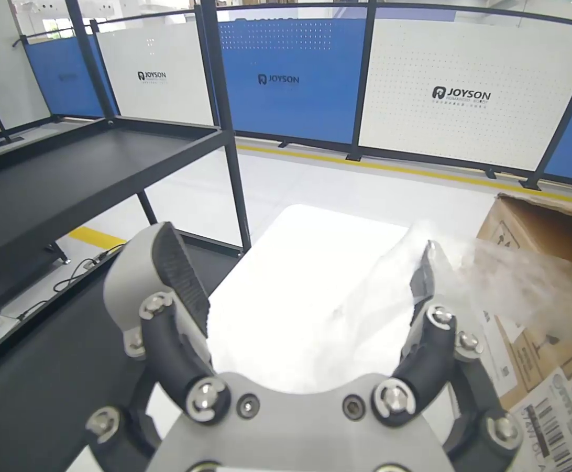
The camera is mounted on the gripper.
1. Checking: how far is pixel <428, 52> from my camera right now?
About 1.66 meters
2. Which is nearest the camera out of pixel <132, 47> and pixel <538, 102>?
Pixel <538, 102>
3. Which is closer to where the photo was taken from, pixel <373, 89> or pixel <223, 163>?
Pixel <373, 89>
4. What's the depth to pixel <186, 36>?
About 2.19 meters
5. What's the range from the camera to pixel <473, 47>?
About 1.54 meters
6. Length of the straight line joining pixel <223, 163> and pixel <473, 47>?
About 2.09 meters
